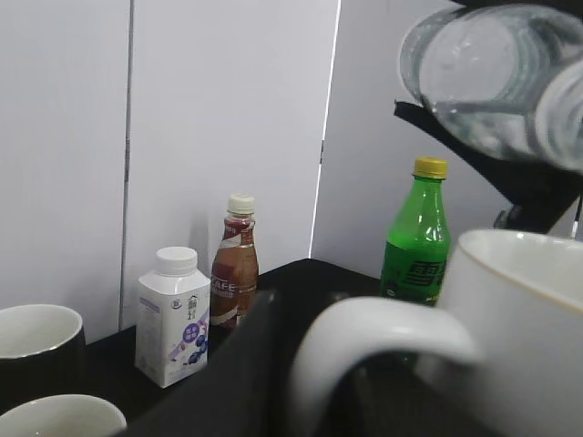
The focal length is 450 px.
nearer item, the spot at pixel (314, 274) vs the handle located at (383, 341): the handle located at (383, 341)
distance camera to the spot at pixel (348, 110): 79.7 cm
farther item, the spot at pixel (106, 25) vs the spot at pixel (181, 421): the spot at pixel (106, 25)
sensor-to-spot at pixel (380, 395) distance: 7.1 cm
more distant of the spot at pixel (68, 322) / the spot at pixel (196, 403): the spot at pixel (68, 322)
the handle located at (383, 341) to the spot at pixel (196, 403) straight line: 3.3 cm
